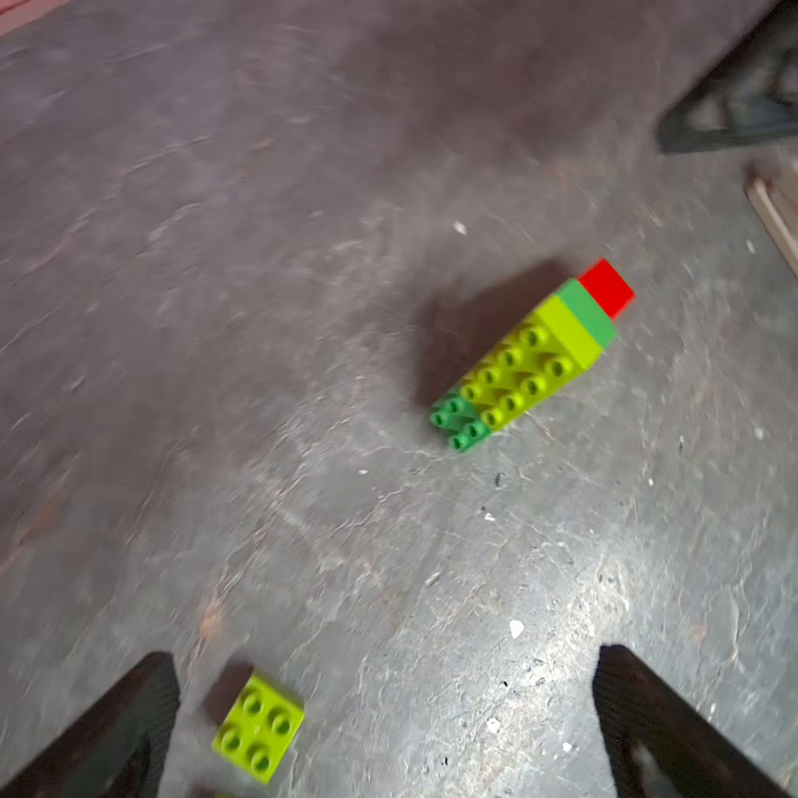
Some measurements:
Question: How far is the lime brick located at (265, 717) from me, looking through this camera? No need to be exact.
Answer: The depth is 22cm.

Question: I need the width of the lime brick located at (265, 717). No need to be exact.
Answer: I'd put it at 3cm.

